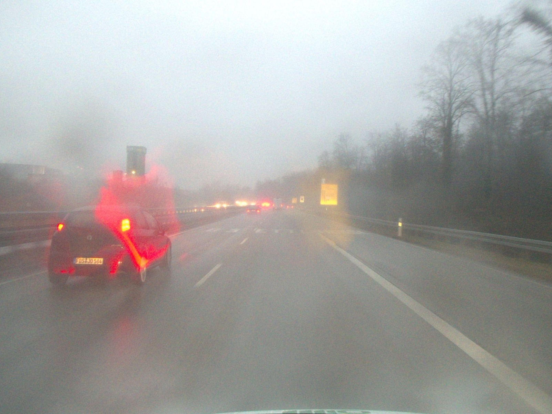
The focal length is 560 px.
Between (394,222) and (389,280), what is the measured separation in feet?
61.8

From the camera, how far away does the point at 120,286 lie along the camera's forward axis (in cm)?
873

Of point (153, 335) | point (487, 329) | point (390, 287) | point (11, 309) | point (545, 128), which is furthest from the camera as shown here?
point (545, 128)

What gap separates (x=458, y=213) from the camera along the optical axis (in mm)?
36021

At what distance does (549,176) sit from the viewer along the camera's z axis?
1124 inches

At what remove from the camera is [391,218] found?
29838 millimetres

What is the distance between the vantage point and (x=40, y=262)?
845cm

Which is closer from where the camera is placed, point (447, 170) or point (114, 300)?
point (114, 300)

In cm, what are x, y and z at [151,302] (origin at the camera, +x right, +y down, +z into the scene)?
(-189, 138, 855)

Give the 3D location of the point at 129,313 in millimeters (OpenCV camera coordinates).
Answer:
(-2065, 1425, 7947)

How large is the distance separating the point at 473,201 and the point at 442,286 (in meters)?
30.2

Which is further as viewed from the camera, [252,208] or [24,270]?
[252,208]

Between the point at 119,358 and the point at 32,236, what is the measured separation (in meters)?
3.34

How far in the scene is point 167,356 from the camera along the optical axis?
5.75 metres

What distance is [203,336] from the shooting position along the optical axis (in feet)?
21.3

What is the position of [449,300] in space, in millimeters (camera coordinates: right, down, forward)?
(2870, 1471, 9122)

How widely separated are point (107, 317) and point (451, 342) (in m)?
5.00

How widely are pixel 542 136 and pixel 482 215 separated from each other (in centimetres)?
660

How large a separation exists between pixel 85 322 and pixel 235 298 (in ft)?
7.85

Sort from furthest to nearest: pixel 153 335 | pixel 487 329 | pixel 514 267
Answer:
pixel 514 267 → pixel 487 329 → pixel 153 335

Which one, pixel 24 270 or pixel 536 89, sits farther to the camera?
pixel 536 89

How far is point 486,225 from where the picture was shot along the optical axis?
3008 cm

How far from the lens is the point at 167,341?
6.24m
